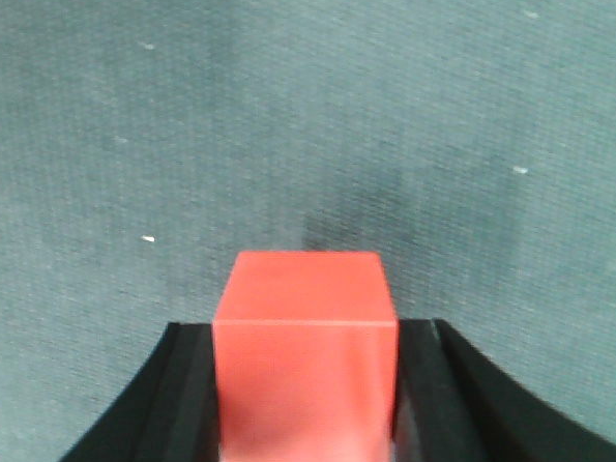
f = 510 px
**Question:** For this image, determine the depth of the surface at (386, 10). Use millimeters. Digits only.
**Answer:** 116

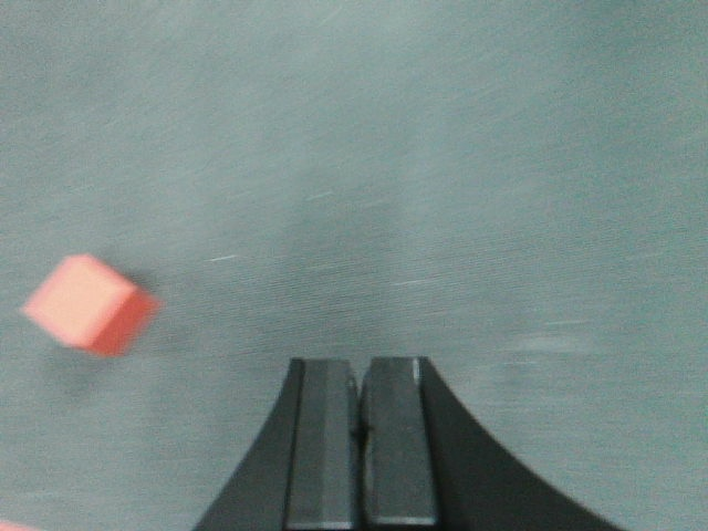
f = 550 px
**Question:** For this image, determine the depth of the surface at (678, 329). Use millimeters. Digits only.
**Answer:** 270

